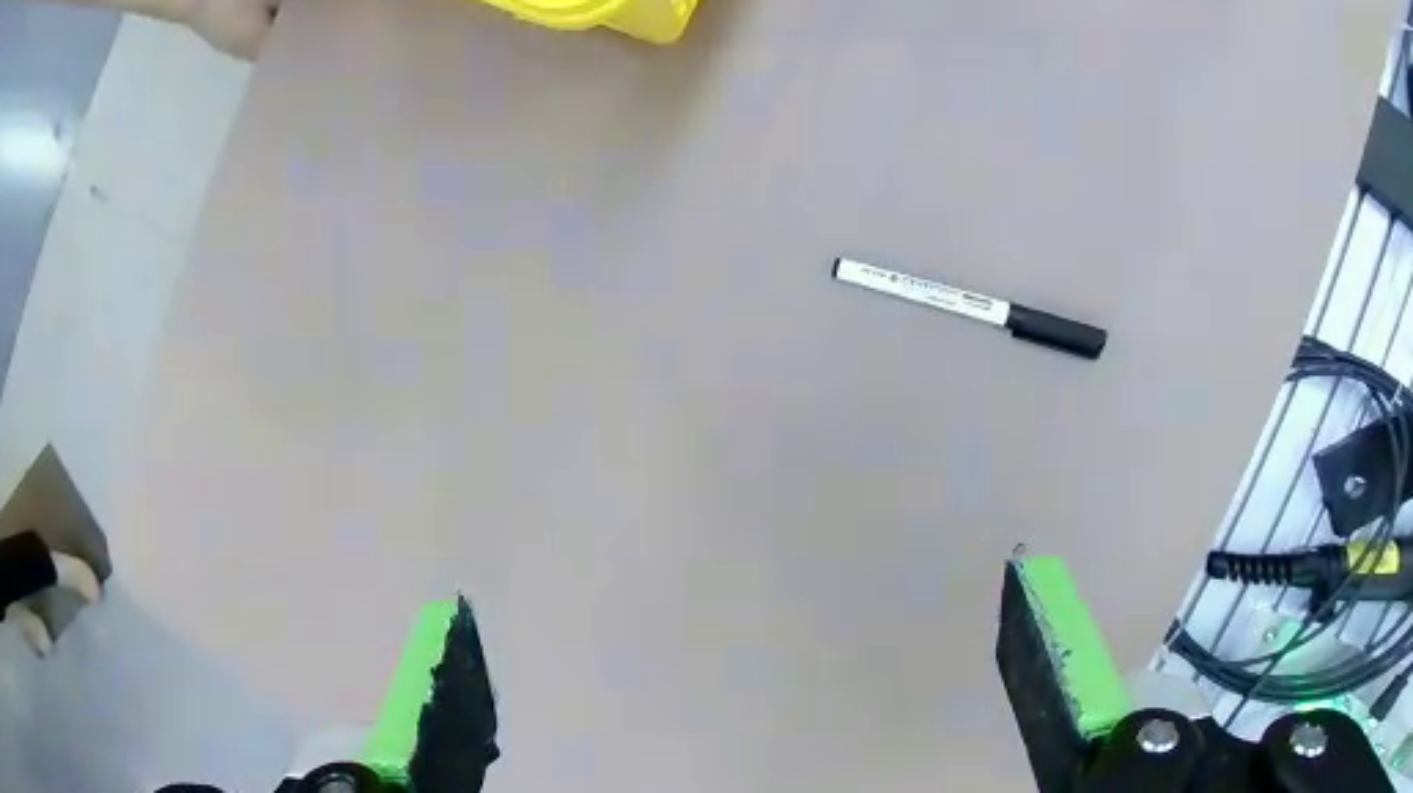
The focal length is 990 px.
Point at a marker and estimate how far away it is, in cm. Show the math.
Pixel: (1041, 327)
Edge pixels: (834, 267), (1105, 347)
Apparent size = √((1105 - 834)² + (347 - 267)²) = 283 px
Physical size ≈ 13.9 cm
Distance = focal length · physical size / apparent size = 990 · 13.9 / 283 = 48.6 cm
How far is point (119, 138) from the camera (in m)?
1.655
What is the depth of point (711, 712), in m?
0.494
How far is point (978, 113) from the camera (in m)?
0.470
